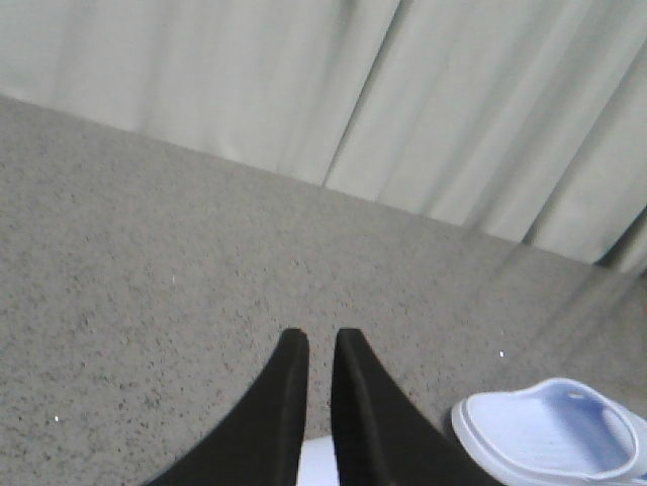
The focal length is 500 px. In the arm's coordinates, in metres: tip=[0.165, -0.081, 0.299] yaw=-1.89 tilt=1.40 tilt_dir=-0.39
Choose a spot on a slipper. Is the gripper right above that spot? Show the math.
Slipper: at (553, 432)
Spot straight below the gripper: below the picture
Error right in the picture ~ 0.287 m
Error up in the picture ~ 0.186 m
Picture right, in the arm's axes = (cos(yaw), sin(yaw)) = (cos(-1.89), sin(-1.89)) = (-0.314, -0.949)
Picture up, in the arm's axes = (-sin(yaw), cos(yaw)) = (0.949, -0.314)
Move = error right * picture right + error up * picture up = 0.287 * (-0.314, -0.949) + 0.186 * (0.949, -0.314) = (0.086, -0.331) m
New position = tip + move = (0.165, -0.081) + (0.086, -0.331) = (0.251, -0.412) m
Length of the move = sqrt(0.086**2 + (-0.331)**2) = 0.342 m
Lined up (within 0.02 m)? 0.342 >= 0.02, so no
